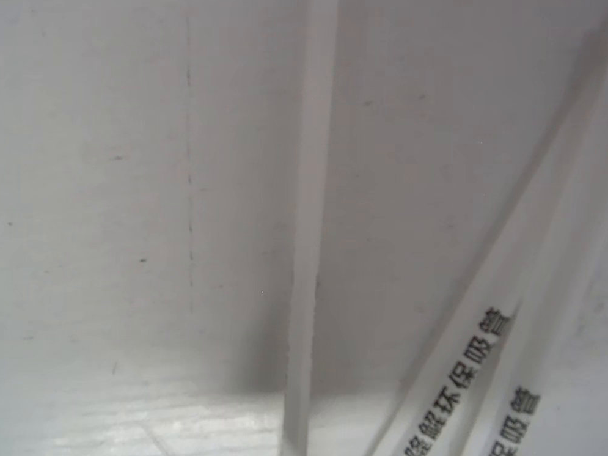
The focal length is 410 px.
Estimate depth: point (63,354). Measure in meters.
0.102 meters

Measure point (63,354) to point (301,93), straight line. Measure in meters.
0.090 meters

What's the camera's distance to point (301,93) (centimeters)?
10.1 centimeters

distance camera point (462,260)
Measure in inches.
4.4 inches

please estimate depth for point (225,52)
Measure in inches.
3.8 inches

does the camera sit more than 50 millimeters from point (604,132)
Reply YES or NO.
YES

